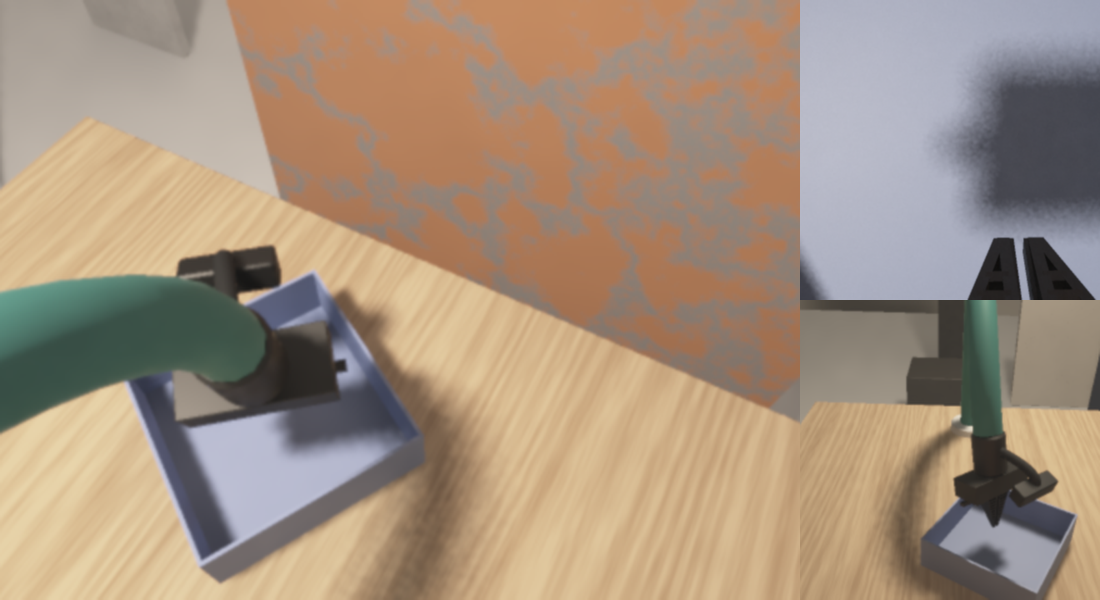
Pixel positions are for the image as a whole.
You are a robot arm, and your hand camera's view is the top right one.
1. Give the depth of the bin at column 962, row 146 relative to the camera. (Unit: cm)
15.4 cm from the camera.
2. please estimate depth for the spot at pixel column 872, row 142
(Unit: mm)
Depth: 154 mm.
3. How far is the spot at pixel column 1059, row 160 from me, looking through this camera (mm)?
155 mm, roughly.
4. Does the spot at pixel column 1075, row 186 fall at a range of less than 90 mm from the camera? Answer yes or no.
No
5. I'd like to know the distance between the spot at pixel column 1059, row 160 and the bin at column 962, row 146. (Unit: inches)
Straight line: 1.4 in.
